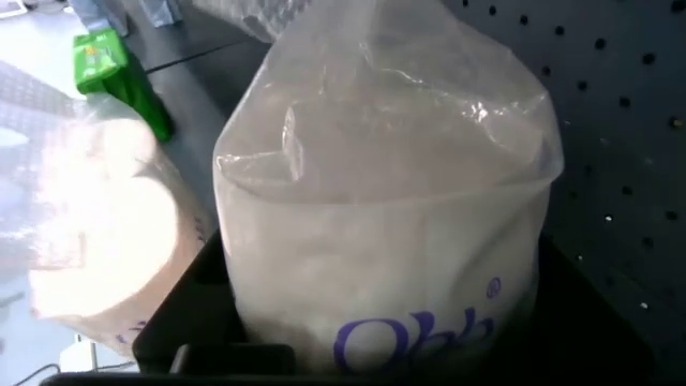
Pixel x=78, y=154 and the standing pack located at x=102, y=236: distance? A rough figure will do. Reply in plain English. The segment joining pixel x=78, y=154 and the standing pack located at x=102, y=236 has a length of 7 centimetres.
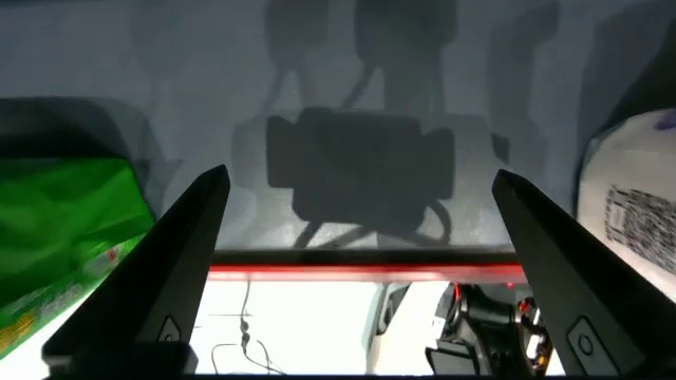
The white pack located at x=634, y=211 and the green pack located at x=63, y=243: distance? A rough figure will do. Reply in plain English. The segment joining the white pack located at x=634, y=211 and the green pack located at x=63, y=243 has a length of 21 centimetres.
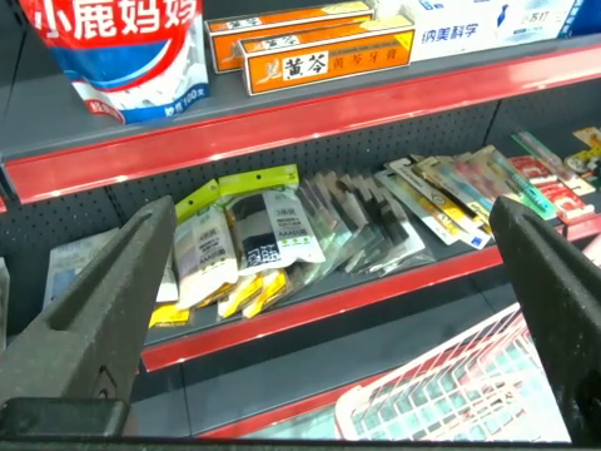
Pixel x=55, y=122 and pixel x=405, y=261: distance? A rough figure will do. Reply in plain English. The segment joining pixel x=55, y=122 and pixel x=405, y=261 has a length of 57 centimetres.
